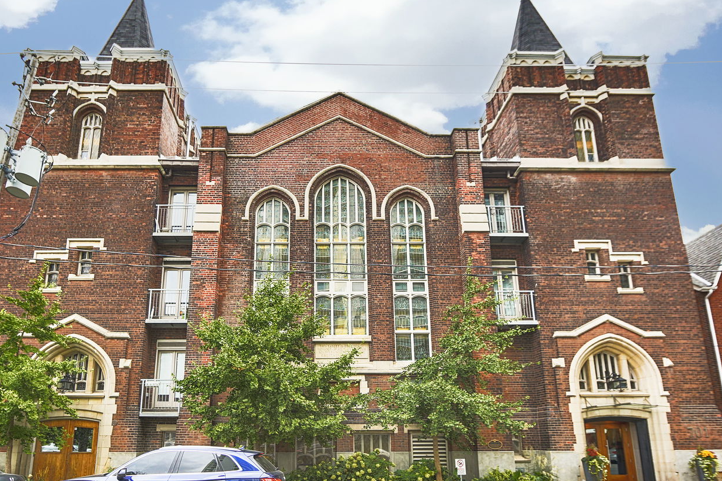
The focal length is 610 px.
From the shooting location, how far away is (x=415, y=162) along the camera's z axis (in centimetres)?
2069

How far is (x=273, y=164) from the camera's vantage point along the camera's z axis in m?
20.3

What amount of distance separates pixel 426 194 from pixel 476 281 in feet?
13.9

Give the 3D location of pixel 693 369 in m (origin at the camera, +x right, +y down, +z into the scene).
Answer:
(10.12, 3.94, 19.07)

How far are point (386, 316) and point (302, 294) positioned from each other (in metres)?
3.66

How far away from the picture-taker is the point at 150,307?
18.7 m

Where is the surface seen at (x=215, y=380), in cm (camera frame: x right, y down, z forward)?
(-353, 341, 1467)

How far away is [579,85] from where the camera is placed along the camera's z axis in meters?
22.7

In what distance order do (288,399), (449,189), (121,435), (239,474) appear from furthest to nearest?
(449,189) > (121,435) > (288,399) > (239,474)

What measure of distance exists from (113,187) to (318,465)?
11030 millimetres

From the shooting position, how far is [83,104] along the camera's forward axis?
2096cm

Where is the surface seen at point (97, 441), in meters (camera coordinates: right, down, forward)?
(-7.71, 5.86, 17.51)

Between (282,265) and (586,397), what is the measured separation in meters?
10.1

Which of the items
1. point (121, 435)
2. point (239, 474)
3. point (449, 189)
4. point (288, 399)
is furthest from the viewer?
point (449, 189)

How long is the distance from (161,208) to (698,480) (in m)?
18.2

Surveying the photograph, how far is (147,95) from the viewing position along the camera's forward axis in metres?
21.0

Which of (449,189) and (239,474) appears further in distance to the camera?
(449,189)

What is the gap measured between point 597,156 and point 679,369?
7602 mm

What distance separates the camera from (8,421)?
13.7 meters

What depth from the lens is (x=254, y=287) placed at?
18953 millimetres

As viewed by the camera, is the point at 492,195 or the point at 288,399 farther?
the point at 492,195

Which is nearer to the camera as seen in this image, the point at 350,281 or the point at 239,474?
the point at 239,474

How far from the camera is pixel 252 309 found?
15546 mm
